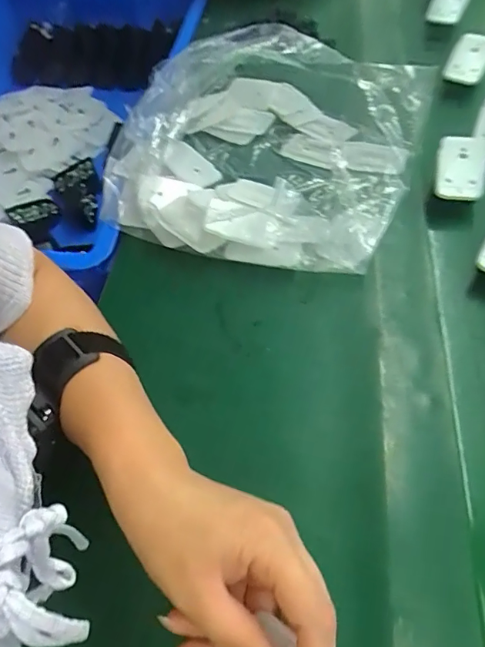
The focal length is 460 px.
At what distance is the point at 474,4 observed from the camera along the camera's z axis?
63.1 cm

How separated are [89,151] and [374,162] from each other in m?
0.436

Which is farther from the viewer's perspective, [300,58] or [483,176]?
[300,58]

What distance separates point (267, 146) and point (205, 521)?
0.418 m

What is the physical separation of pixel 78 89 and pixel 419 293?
0.670 metres

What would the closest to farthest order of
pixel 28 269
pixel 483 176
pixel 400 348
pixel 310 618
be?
pixel 310 618
pixel 28 269
pixel 400 348
pixel 483 176

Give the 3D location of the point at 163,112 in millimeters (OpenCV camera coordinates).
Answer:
(-77, -207, 456)

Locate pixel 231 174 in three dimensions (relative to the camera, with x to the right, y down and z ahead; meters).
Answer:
(-0.012, -0.155, 0.486)

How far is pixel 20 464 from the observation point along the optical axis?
0.668 ft

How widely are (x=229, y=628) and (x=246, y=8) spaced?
2.327ft

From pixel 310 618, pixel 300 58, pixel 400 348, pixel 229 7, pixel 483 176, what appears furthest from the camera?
pixel 229 7

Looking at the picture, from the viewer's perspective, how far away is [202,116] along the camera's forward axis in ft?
1.685

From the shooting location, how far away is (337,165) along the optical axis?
0.470m

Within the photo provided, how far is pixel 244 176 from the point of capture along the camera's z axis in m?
0.484

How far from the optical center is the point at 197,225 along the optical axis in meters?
0.419

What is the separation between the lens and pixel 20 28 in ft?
2.502

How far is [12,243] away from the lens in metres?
0.298

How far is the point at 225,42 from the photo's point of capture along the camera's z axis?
44.1cm

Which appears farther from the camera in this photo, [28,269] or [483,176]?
[483,176]

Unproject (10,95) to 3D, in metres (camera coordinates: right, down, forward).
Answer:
(-0.374, -0.366, 0.746)

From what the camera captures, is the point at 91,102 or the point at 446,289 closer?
the point at 446,289

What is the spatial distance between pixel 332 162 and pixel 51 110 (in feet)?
1.652

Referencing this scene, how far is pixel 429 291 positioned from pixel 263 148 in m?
0.250
